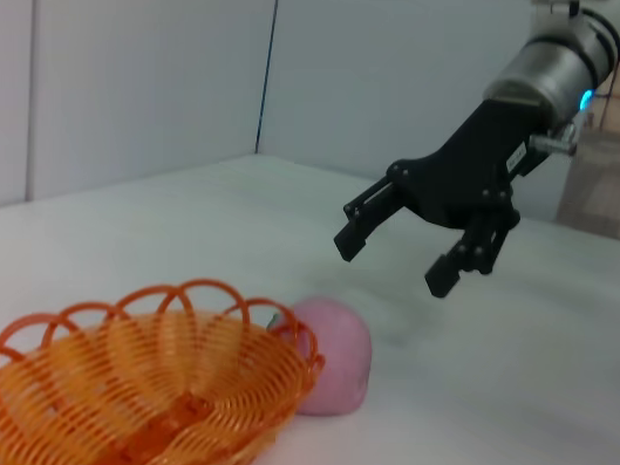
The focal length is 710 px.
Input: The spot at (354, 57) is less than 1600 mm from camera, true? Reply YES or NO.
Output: YES
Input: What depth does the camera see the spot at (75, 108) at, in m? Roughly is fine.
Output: about 0.59 m
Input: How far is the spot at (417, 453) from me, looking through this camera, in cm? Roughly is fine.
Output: about 33 cm
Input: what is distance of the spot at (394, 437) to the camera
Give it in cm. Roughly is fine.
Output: about 34 cm
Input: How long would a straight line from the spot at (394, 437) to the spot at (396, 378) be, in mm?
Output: about 56 mm
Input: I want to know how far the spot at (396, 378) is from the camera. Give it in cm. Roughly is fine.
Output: about 39 cm
